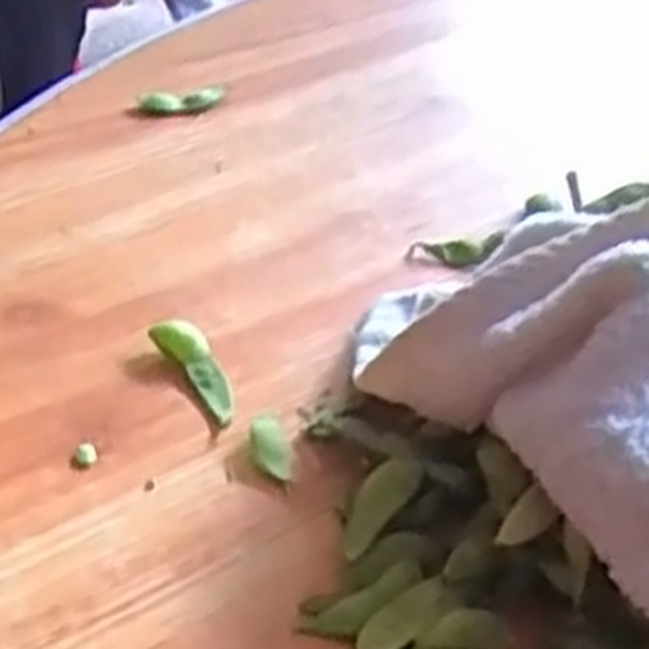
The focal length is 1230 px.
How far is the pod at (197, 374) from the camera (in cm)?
41.5
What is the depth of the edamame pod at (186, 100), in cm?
55.0
